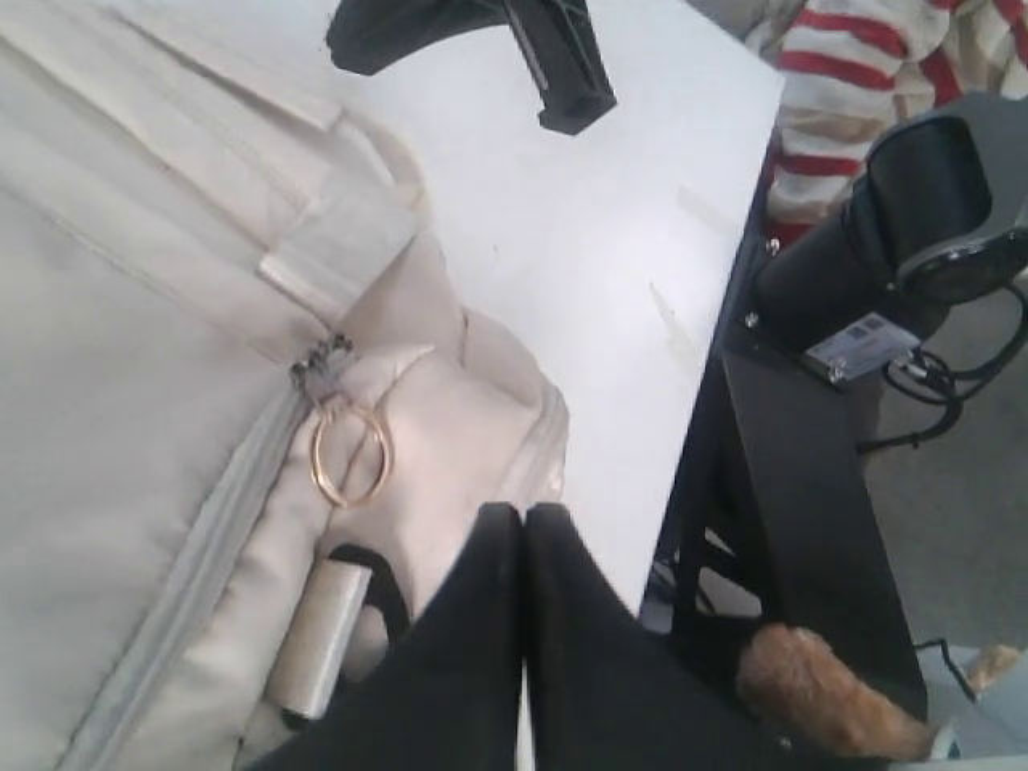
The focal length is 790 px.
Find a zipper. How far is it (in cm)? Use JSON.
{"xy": [204, 562], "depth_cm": 20.0}
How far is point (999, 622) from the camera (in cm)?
149.8
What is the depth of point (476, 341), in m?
0.31
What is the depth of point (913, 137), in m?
0.44
